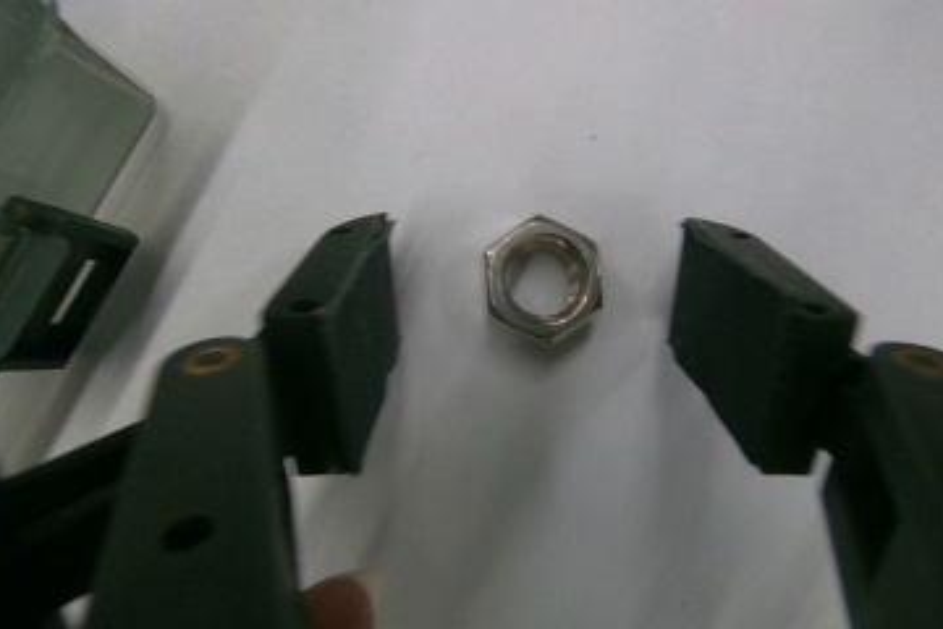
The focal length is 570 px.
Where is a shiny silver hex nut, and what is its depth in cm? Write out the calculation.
Position in the image: (538, 237)
Edge pixels: (543, 218), (543, 344)
Span in the image = 344 - 218 = 126 px
Actual span ≈ 2.2 cm
Depth = focal length × actual span / span in the image = 570 × 2.2 / 126 = 10.0 cm
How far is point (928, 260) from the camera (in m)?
0.119
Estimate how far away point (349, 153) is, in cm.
10.9
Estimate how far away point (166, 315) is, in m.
0.106
